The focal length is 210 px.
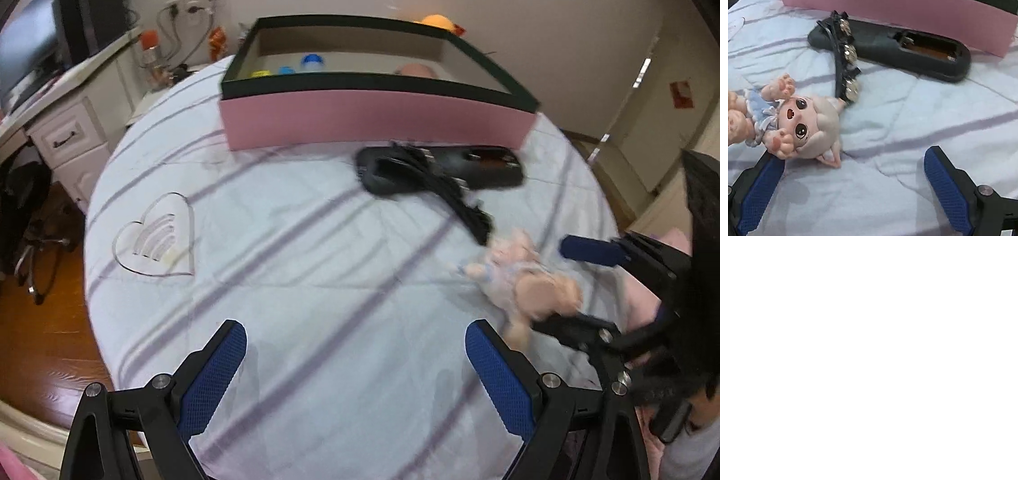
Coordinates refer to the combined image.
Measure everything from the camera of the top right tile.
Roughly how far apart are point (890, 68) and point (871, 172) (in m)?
0.085

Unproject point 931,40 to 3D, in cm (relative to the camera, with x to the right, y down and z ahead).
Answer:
(5.1, -6.4, 16.3)

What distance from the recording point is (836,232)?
10.1 centimetres

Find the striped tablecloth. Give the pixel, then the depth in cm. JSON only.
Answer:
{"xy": [959, 119], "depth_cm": 13.4}

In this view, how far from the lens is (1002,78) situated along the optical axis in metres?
0.150

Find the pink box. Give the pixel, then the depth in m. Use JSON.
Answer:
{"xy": [891, 1], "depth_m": 0.175}

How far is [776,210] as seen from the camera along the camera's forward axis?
108 millimetres

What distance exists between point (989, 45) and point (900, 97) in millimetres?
102

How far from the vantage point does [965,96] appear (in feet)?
0.472

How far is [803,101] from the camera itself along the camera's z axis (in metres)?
0.109

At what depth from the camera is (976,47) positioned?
0.172 metres

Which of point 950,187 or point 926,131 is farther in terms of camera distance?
point 926,131

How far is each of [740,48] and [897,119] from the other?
19.2 centimetres

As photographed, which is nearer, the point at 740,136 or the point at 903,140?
the point at 740,136

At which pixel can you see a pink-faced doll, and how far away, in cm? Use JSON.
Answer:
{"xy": [803, 123], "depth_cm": 10.5}

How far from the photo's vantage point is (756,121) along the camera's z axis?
0.099 meters

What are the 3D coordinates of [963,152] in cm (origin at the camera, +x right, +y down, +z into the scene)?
(5.7, 2.2, 12.1)

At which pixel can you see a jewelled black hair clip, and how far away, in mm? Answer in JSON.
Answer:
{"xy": [845, 62], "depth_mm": 155}

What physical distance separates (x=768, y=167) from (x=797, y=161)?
0.038 m

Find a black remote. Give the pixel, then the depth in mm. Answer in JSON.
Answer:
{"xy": [891, 53], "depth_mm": 159}

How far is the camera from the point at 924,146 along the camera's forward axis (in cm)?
12.6
